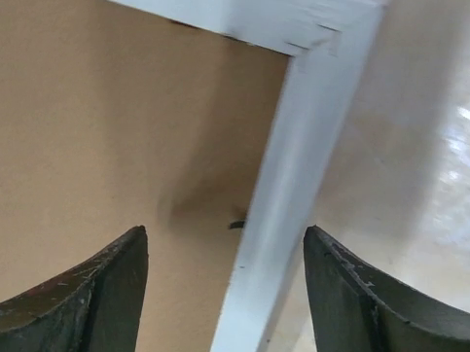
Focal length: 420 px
**Measure the gap from the fingertips to the backing board near 1,114.
[1] 18.8cm [2] 11.0cm [3] 32.2cm [4] 6.5cm**
[2] 11.0cm

